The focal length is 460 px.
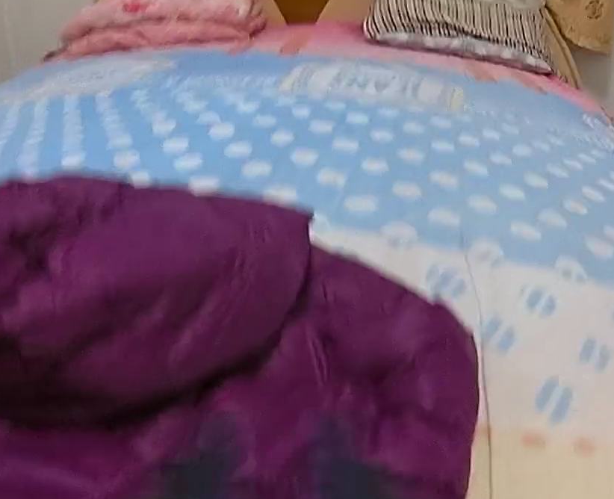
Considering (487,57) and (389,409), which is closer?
(389,409)

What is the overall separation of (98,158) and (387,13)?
40.81 inches

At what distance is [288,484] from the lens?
15.4 cm

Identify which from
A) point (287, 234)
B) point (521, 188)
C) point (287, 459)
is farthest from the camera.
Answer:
point (521, 188)

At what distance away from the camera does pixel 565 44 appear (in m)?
1.269

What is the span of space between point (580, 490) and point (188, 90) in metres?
0.728

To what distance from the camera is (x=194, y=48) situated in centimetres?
106.7

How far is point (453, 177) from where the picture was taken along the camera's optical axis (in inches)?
17.82

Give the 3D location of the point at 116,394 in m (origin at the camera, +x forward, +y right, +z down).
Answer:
(0.176, -0.081, 0.060)

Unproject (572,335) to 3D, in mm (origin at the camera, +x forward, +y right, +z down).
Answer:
(264, 177, 51)

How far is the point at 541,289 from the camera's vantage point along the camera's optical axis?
0.996 ft

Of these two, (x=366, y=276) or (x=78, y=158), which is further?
(x=78, y=158)

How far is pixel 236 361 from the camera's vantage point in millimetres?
207

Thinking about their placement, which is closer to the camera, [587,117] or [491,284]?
[491,284]

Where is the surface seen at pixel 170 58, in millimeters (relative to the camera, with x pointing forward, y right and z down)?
(966, -303, -450)

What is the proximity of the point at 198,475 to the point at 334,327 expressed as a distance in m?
0.149

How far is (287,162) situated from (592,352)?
1.076 feet

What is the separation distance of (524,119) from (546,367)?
1.832 ft

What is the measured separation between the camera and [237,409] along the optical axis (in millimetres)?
188

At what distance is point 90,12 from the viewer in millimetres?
1132

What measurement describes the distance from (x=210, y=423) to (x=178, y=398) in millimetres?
21

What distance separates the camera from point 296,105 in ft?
2.027

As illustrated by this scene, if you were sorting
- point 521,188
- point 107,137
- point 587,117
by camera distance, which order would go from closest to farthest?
point 521,188
point 107,137
point 587,117
